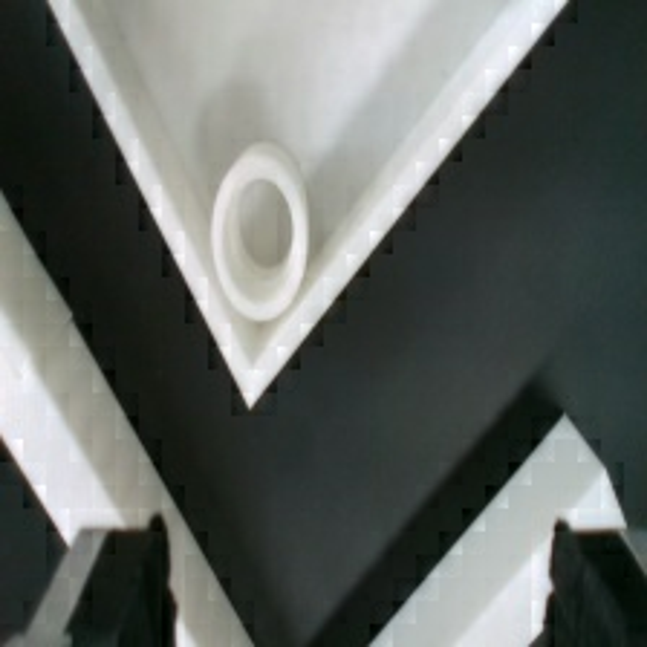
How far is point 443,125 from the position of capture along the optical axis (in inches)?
6.83

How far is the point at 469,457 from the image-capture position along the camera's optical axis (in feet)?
0.675

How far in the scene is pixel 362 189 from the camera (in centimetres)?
18.3

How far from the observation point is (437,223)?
188mm

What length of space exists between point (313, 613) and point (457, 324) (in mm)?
101

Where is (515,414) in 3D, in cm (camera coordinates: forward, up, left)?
(20.3, -2.4, -8.3)

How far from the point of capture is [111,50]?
0.525 ft

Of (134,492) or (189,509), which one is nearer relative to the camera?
(134,492)

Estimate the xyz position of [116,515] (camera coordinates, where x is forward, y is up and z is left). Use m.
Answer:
(0.174, -0.042, 0.080)

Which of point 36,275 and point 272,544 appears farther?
point 272,544

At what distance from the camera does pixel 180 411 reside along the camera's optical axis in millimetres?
196

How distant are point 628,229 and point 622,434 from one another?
0.053 meters

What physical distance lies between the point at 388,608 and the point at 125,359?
13.4cm

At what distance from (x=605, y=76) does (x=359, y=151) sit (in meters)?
0.098

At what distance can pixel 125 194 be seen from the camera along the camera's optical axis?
180 millimetres

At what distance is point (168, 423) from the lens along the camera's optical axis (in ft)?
0.644

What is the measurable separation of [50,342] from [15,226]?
31mm

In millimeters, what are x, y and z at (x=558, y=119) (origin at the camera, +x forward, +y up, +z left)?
(183, 45, -92)

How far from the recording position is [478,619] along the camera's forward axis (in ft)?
0.612
